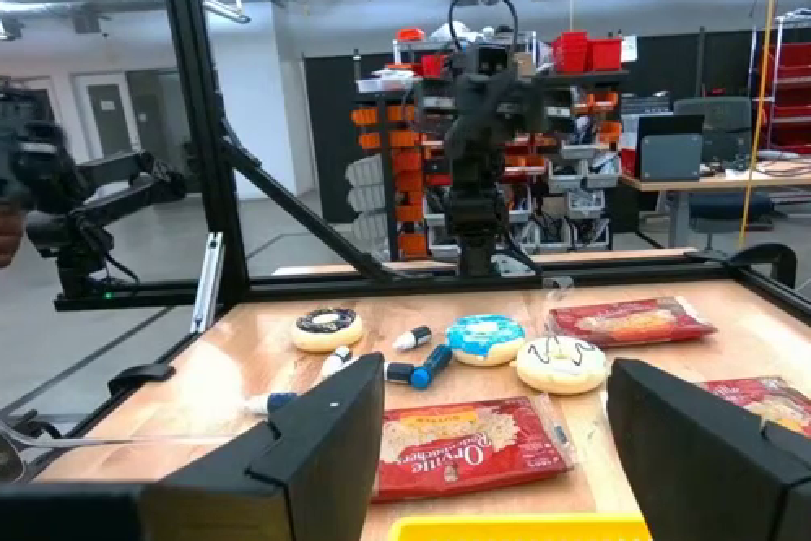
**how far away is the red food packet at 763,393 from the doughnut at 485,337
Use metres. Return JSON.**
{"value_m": 0.250}

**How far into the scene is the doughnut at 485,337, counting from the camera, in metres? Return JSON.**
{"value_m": 0.542}

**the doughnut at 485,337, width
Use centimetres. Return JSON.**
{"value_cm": 7.9}

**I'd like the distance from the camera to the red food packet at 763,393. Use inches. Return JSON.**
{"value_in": 16.7}

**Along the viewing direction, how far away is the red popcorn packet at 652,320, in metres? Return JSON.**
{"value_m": 0.601}

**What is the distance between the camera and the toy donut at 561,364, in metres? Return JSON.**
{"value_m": 0.484}

